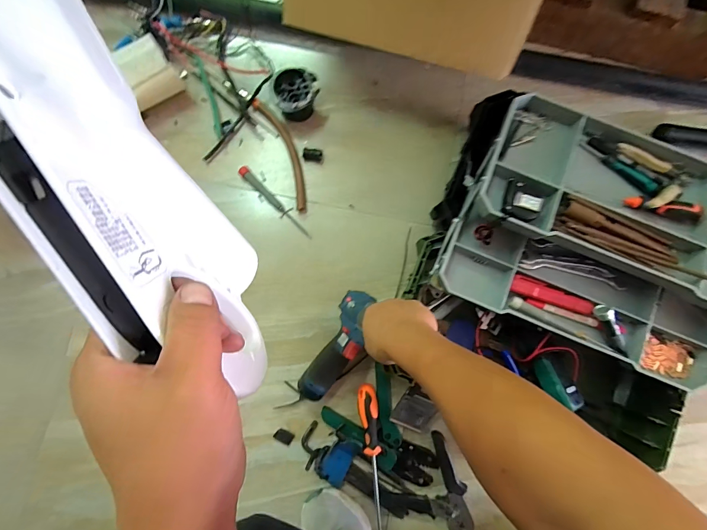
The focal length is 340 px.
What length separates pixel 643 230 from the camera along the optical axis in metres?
0.434

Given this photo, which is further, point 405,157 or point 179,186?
point 405,157

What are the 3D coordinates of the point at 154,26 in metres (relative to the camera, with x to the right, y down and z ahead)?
(-0.352, -0.423, 0.606)

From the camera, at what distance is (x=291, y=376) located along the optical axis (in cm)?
59.3

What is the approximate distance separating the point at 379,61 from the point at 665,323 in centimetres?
64.4

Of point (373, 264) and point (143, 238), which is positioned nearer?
point (143, 238)

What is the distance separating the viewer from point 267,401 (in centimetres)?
59.0

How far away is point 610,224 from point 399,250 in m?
0.299

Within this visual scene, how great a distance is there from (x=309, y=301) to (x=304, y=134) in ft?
1.013

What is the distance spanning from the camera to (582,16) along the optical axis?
1.960ft

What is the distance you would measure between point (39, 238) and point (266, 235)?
1.560 ft

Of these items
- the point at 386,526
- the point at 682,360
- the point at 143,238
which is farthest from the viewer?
the point at 386,526

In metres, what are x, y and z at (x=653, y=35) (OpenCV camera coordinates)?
(0.530, -0.407, 0.606)

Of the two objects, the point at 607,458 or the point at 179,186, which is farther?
the point at 179,186

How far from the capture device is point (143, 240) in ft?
0.563

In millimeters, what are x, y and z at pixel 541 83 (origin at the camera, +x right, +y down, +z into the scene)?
(365, -353, 665)

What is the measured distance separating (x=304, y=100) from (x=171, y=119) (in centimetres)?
25.9

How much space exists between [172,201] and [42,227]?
0.227 feet

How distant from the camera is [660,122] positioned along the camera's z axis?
65.7cm

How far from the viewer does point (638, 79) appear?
0.614 m

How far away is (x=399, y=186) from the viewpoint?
0.629 meters

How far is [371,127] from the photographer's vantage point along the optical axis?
2.113 ft

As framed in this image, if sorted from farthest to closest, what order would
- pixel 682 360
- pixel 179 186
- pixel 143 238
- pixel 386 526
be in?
pixel 386 526 > pixel 682 360 > pixel 179 186 > pixel 143 238
